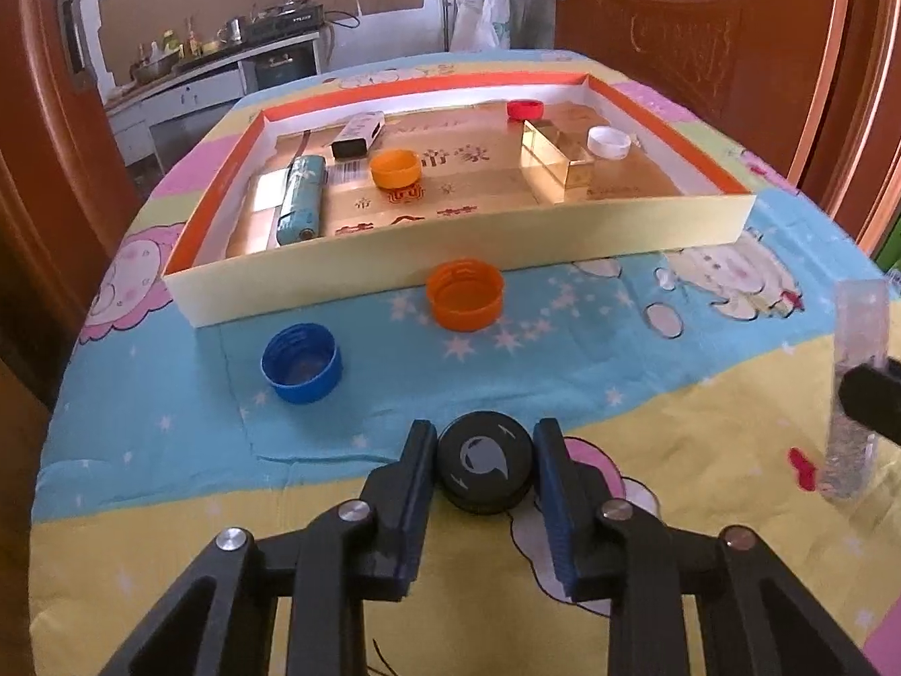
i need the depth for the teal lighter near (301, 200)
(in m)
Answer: around 0.205 m
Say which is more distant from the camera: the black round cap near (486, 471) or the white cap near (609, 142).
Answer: the white cap
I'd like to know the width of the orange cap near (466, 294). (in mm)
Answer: around 31 mm
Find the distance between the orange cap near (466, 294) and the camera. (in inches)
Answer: around 6.6 in
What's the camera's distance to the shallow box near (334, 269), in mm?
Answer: around 160 mm
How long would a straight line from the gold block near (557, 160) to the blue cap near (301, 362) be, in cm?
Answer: around 18.1 cm
